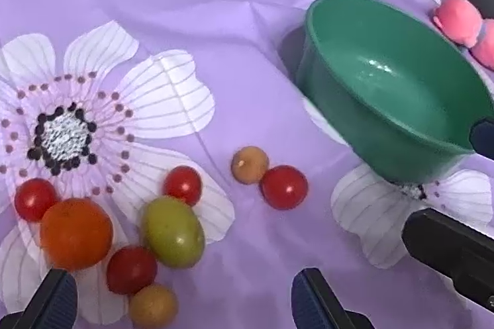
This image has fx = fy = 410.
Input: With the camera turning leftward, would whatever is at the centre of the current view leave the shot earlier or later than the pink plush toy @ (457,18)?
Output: later
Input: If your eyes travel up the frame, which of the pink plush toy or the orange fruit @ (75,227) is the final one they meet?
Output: the pink plush toy
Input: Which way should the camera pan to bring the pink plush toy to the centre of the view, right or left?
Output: right
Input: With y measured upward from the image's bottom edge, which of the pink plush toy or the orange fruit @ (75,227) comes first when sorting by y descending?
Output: the pink plush toy
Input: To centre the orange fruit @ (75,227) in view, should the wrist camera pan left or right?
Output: left
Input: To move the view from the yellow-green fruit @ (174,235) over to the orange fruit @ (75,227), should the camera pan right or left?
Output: left
